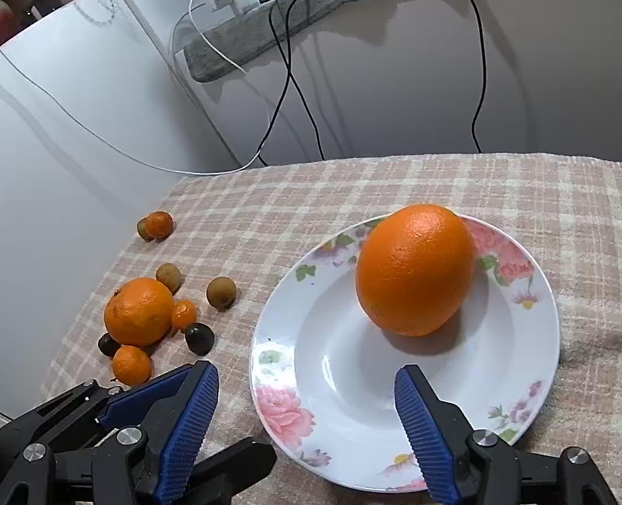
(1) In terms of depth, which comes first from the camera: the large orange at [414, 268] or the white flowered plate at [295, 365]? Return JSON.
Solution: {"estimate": "large orange"}
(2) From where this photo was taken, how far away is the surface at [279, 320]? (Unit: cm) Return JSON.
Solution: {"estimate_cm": 21.9}
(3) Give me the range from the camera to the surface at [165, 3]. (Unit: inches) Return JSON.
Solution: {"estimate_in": 18.6}
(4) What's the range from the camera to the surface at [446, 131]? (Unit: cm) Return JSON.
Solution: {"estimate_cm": 44.0}
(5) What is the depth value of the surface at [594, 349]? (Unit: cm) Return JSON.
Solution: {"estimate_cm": 14.0}
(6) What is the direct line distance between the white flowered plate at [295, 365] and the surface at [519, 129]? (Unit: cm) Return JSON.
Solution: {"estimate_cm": 41.6}
